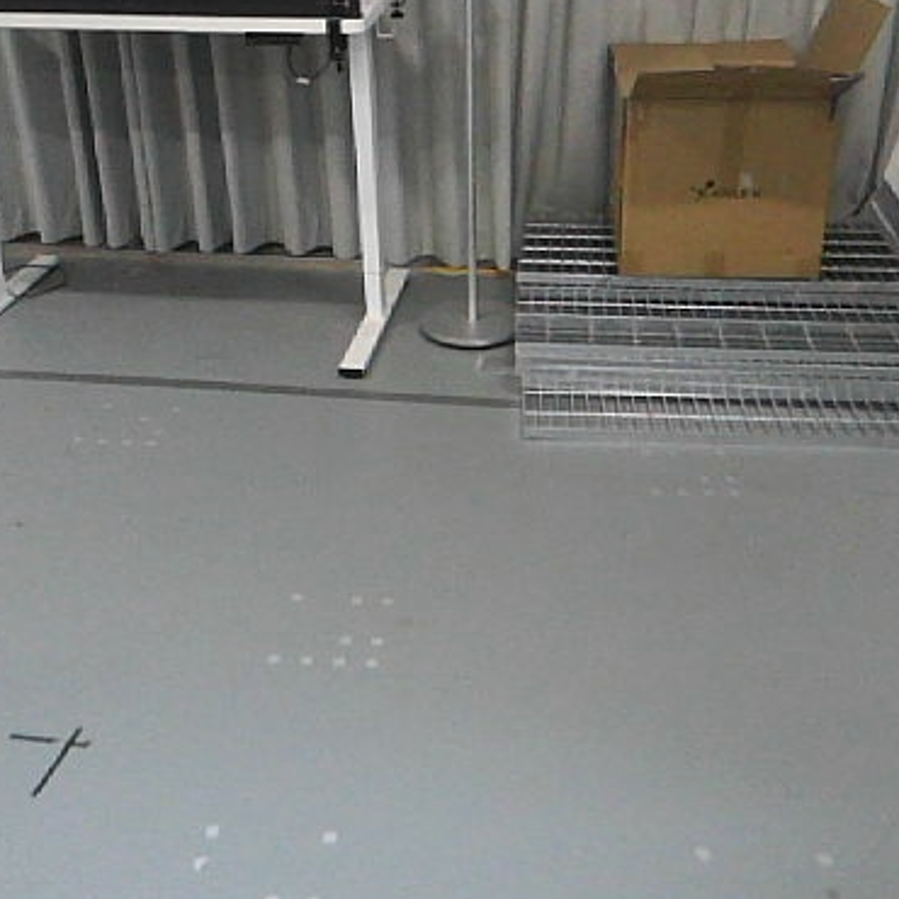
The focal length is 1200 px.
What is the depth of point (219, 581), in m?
2.198
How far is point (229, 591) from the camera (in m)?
2.182
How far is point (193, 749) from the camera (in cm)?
183.5
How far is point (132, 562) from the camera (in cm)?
226.2
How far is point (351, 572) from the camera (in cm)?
221.6
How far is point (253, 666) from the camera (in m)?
2.035
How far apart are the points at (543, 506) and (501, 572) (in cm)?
24.7
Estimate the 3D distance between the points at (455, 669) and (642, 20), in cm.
203.0
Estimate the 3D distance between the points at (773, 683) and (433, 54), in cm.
195.3
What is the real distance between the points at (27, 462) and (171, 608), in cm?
66.7
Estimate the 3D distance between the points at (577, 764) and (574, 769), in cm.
1.0
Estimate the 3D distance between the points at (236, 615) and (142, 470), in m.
0.557
